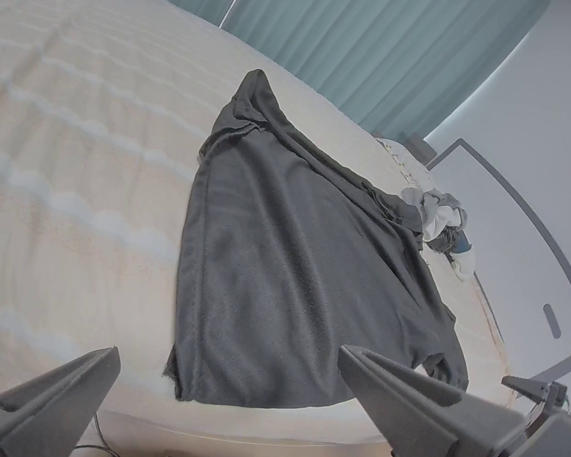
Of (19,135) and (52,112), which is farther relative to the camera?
(52,112)

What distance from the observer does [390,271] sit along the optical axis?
33.1 centimetres

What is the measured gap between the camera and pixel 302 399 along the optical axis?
133mm

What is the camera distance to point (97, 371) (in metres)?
0.060

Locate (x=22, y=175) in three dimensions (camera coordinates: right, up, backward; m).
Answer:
(-0.150, 0.034, -0.084)

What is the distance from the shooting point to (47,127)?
0.109 meters

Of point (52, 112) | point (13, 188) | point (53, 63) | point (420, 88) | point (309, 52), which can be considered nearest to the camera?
point (13, 188)

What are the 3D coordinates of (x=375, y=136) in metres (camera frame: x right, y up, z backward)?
(0.723, 0.706, -1.807)

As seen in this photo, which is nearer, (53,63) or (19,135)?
(19,135)

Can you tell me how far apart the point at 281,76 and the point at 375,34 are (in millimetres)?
1013

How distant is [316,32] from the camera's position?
1.299 metres

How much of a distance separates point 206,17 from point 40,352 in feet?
5.925

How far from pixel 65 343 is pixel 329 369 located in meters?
0.166

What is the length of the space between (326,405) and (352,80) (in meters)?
1.854

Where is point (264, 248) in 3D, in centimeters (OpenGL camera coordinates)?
(-1.6, -1.5, -18.2)

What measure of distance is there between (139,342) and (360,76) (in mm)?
1893

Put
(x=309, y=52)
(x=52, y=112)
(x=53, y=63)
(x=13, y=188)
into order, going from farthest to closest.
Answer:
(x=309, y=52) > (x=53, y=63) > (x=52, y=112) > (x=13, y=188)

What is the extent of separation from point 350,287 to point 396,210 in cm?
31.8

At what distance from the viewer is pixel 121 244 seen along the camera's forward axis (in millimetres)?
113

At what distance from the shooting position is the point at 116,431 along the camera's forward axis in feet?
0.863

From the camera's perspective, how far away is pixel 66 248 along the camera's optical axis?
3.55 inches

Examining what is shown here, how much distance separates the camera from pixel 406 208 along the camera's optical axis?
0.506 meters

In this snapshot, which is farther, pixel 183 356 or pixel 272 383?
pixel 272 383
